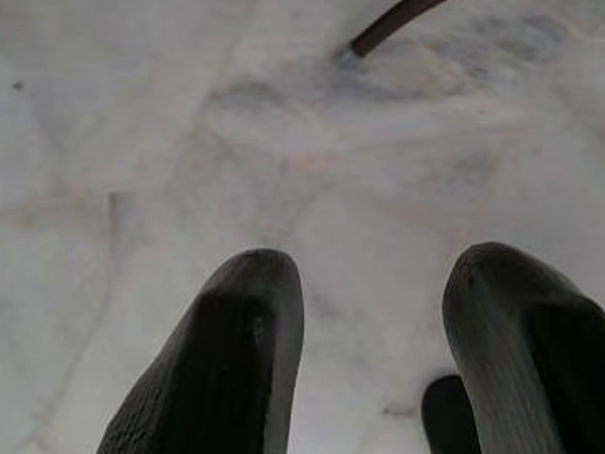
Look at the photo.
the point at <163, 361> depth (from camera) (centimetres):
7
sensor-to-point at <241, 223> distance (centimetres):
75
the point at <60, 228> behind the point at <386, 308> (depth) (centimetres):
11
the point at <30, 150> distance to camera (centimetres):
84
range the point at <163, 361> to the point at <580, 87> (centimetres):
71
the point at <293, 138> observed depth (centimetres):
76
